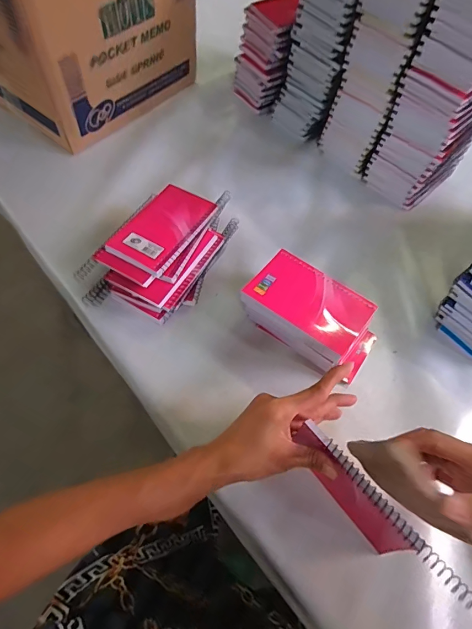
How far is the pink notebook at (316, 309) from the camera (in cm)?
43.5
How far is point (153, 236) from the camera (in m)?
0.48
